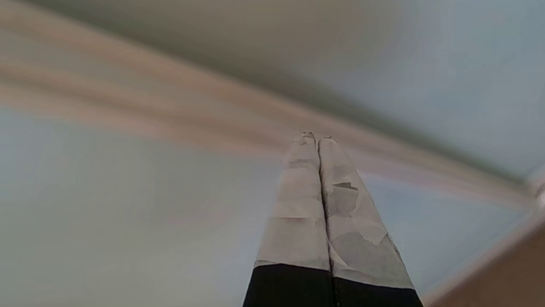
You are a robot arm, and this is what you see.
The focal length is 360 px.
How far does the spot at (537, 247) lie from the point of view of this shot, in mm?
Maybe 609 millimeters.
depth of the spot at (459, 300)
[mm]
677 millimeters or so.
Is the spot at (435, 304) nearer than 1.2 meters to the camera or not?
Yes
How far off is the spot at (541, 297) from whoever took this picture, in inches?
It's roughly 23.3 inches from the lens.
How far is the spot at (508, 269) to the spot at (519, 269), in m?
About 0.017 meters, straight-line.
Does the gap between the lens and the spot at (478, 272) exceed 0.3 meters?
Yes
